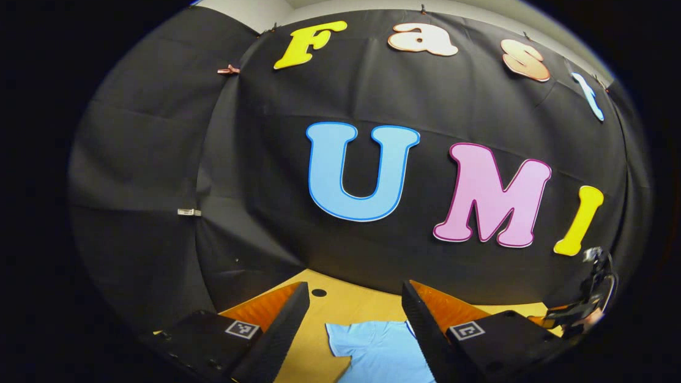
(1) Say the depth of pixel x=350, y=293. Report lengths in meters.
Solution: 0.617 m
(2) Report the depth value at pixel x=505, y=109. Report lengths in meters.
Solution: 0.360 m
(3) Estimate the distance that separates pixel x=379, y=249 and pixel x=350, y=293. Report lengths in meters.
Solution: 0.238 m
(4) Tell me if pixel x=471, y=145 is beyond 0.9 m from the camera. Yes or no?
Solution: no
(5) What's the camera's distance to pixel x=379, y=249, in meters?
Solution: 0.564 m
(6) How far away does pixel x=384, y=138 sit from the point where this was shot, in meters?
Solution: 0.506 m
